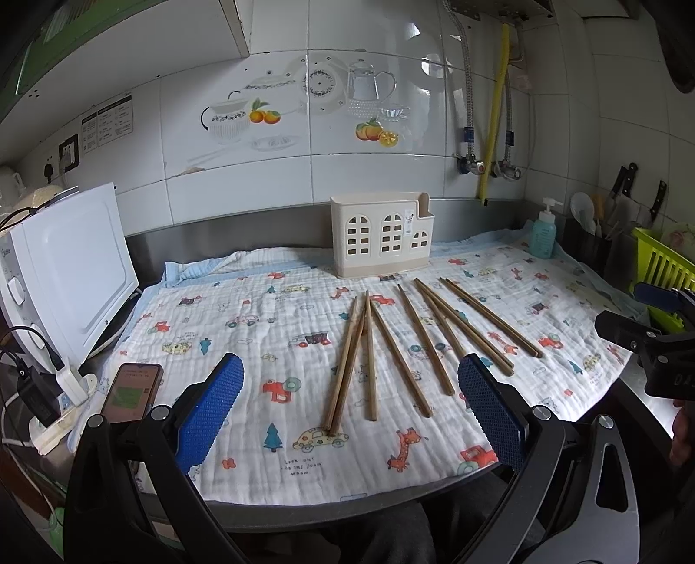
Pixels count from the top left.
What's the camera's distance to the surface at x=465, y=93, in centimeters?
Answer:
51.9 centimeters, roughly.
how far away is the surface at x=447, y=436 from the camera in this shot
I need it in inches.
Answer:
That's 8.3 inches.
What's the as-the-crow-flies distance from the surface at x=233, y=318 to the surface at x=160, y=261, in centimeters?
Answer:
roughly 31.0 centimeters
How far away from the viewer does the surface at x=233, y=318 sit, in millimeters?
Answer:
383 millimeters or so.
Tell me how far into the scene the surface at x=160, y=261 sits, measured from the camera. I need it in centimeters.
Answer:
I'd say 50.8 centimeters.
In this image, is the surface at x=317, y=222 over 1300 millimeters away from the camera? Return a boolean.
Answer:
False
